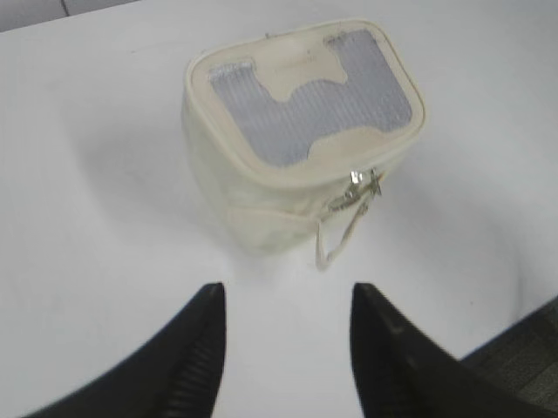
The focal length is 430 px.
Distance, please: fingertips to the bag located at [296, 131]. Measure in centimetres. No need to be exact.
23
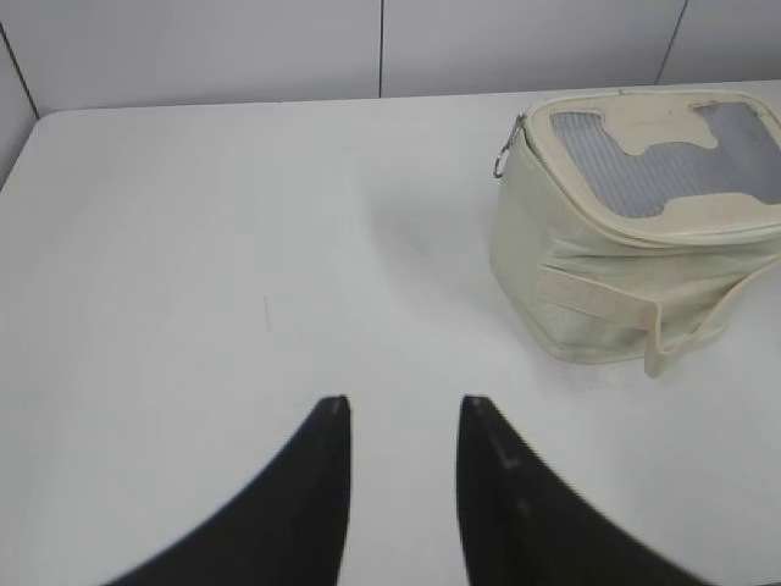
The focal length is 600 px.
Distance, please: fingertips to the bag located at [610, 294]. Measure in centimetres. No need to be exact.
30
